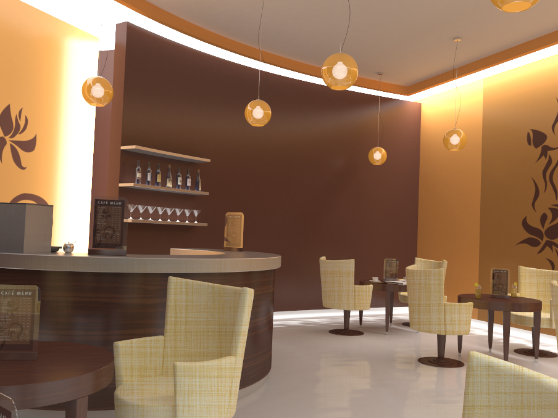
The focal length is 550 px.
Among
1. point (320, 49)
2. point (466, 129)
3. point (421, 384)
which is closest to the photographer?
point (421, 384)

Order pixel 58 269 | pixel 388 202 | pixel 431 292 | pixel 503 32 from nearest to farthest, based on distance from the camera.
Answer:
pixel 58 269, pixel 431 292, pixel 503 32, pixel 388 202

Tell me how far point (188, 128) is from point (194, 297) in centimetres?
460

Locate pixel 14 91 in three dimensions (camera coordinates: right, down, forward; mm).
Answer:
(-2932, -1303, 6103)

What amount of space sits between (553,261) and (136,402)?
20.8ft

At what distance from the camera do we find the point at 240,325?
8.95ft

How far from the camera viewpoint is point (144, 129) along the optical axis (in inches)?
270

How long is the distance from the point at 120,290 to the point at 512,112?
6.56m

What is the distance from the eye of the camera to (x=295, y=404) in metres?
4.16

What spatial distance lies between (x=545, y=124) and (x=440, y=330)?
370cm

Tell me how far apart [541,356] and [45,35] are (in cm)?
687

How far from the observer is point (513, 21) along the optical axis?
21.9 ft

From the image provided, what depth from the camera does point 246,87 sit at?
8200 mm

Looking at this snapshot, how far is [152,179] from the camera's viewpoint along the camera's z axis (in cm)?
698

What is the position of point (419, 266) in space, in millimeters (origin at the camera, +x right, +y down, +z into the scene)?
(2233, 918, 8679)

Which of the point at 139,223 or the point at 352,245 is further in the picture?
the point at 352,245

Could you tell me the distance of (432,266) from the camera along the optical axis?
8561 millimetres

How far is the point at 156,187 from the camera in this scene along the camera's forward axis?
6705 mm

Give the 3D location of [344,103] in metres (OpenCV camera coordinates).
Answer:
(1.11, -1.78, 9.27)

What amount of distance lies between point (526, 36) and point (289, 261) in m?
4.59

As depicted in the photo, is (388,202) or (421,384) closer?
(421,384)

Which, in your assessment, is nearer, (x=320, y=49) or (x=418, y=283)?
(x=418, y=283)

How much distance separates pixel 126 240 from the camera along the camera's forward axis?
3.87 meters
